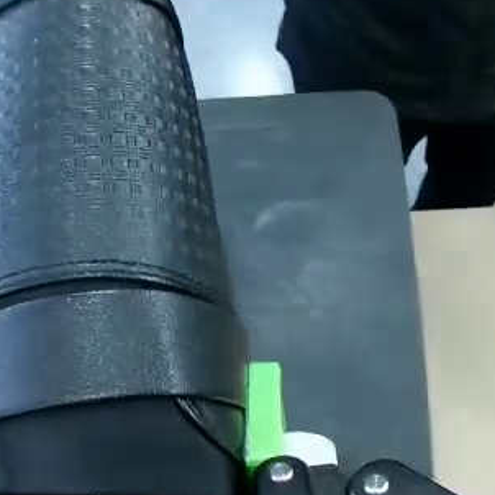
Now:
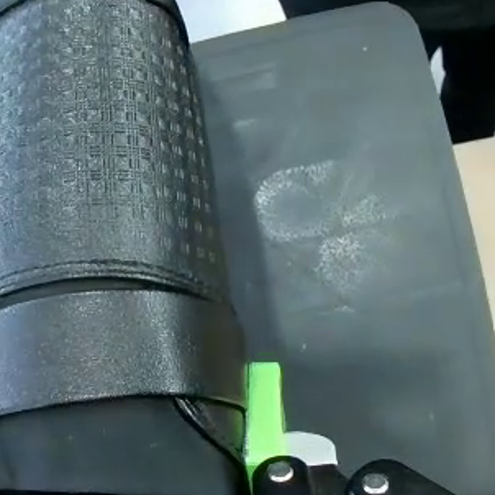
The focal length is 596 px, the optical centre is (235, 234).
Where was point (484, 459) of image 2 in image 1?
[397, 441]
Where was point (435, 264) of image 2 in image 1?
[376, 287]
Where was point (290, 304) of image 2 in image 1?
[266, 300]
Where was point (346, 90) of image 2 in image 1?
[330, 153]
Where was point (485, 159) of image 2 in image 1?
[431, 227]
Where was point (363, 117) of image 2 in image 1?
[339, 174]
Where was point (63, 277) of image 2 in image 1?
moved
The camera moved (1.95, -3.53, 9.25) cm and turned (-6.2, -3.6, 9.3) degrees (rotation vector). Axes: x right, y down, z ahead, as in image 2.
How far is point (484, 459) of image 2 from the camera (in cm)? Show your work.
Same point in image 1: (397, 441)
Lens distortion: too large to triangulate
Depth by eye ≈ 24.7 cm
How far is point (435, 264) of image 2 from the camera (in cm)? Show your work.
Same point in image 1: (376, 287)
Lens distortion: too large to triangulate
Depth by eye ≈ 26.0 cm
